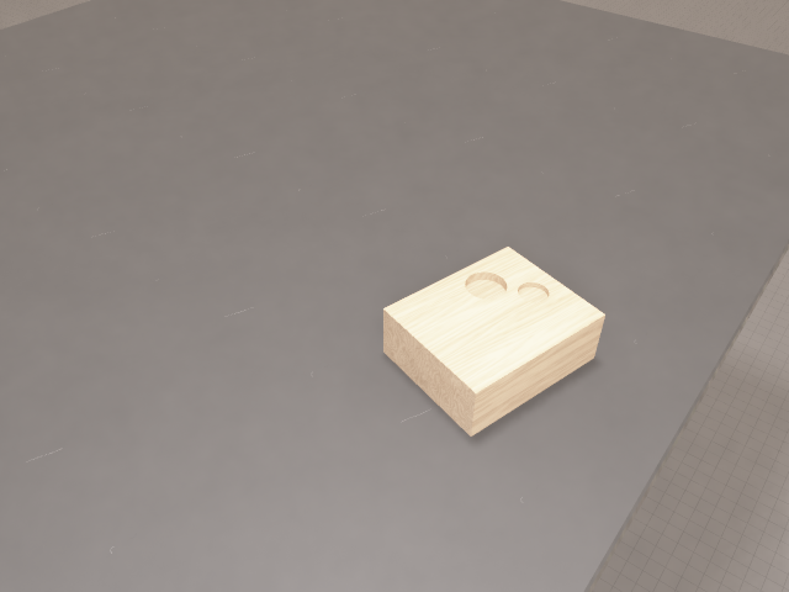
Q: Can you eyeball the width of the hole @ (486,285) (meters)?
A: 0.03
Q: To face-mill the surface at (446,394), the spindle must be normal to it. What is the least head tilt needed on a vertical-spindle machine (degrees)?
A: 90
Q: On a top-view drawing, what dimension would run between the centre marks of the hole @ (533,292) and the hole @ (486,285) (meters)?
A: 0.04
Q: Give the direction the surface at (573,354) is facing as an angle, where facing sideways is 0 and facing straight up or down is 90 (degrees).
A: 0
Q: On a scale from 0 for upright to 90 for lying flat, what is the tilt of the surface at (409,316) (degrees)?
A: 90
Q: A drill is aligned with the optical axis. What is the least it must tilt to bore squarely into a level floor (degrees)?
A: 49
